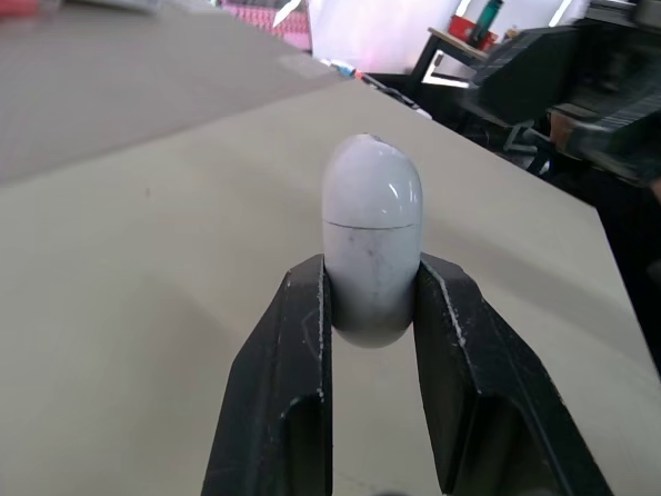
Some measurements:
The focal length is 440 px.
Of the spot at pixel (404,184) and the spot at pixel (10,176), which is a longer way from the camera?
Options: the spot at pixel (10,176) | the spot at pixel (404,184)
Answer: the spot at pixel (10,176)
Figure out whether the spot at pixel (84,178) or the spot at pixel (537,79) is nearer the camera.
Options: the spot at pixel (537,79) | the spot at pixel (84,178)
Answer: the spot at pixel (537,79)
Find the depth of the spot at pixel (542,386).
Options: 61 mm | 28 mm
Answer: 61 mm
How far is the spot at pixel (368,266) from me, looking through this camera?
Options: 80 mm | 36 mm | 54 mm
Answer: 80 mm
how far away is the spot at pixel (288,364) from the camera in this shot
Options: 98 mm | 62 mm
Answer: 62 mm
